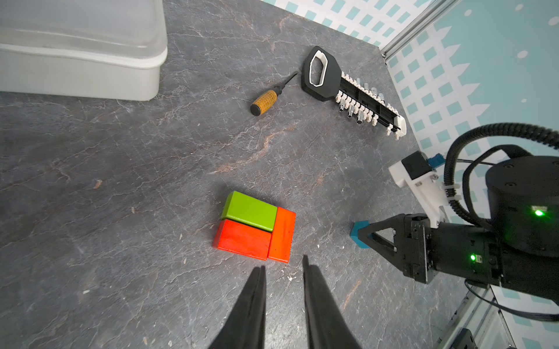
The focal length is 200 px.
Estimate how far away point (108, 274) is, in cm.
17.8
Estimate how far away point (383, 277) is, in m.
0.349
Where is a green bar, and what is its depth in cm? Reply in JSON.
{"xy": [245, 210], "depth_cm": 22.9}
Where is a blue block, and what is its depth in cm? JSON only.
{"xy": [362, 244], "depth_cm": 33.7}
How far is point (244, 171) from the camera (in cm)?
27.4
